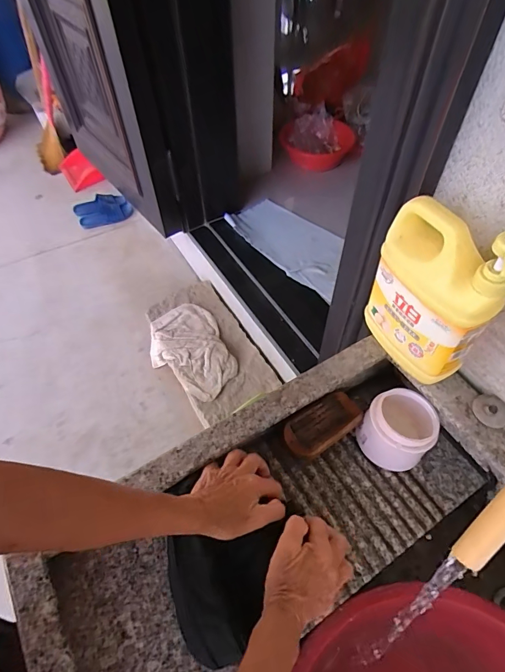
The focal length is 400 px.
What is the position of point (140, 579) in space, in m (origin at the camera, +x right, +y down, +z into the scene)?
(-0.124, 0.272, 0.445)

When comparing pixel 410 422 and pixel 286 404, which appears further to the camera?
pixel 410 422

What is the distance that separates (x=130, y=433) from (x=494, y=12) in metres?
1.26

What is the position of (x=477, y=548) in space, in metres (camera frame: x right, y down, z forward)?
(0.172, 0.162, 0.298)

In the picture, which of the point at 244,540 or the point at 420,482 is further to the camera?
the point at 420,482

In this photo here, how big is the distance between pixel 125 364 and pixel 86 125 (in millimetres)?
969

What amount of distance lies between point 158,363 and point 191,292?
0.30 metres

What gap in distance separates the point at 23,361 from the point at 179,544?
4.328 ft

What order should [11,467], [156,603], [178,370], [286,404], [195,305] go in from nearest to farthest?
[11,467], [156,603], [286,404], [178,370], [195,305]

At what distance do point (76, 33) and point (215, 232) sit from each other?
2.342ft

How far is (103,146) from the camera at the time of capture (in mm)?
1596

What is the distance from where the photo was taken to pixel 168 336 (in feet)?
4.61

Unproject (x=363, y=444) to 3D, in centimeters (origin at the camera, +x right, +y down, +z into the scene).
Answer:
(16.1, 15.6, 56.8)

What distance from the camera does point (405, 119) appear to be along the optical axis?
445 millimetres

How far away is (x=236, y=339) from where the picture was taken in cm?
139.0

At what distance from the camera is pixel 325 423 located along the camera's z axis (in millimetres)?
575

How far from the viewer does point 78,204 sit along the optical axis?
6.560ft

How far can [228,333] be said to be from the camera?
1.42 m

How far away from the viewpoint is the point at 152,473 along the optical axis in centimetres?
47.7

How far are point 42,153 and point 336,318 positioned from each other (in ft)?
7.24

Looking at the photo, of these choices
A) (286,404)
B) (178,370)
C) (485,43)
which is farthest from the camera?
(178,370)

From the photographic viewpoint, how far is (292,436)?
1.816 feet

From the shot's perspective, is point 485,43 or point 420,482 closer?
point 485,43
